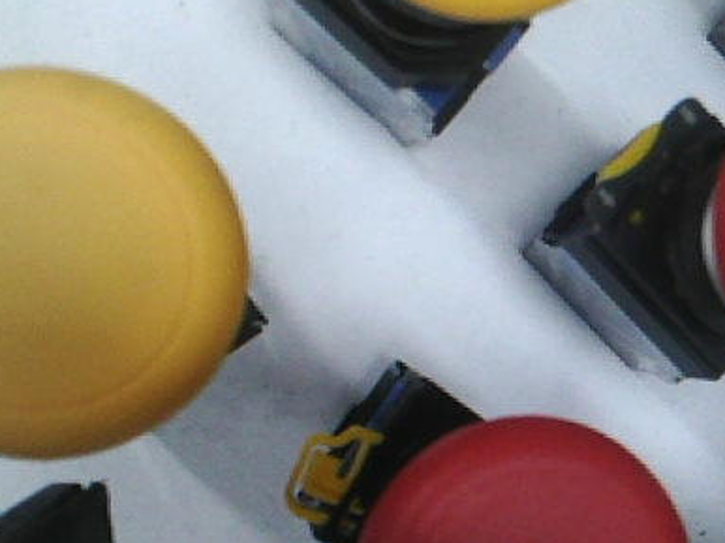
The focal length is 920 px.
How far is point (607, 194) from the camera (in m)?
0.14
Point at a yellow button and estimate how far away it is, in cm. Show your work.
Location: (44, 265)
Endpoints: (42, 70), (42, 455)
Size in pixels = 455 - 70 = 385 px
Physical size ≈ 3.7 cm
Distance = focal length × physical size / size in pixels = 920 × 3.7 / 385 = 8.8 cm
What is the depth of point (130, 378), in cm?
8.9
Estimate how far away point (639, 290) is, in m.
0.14
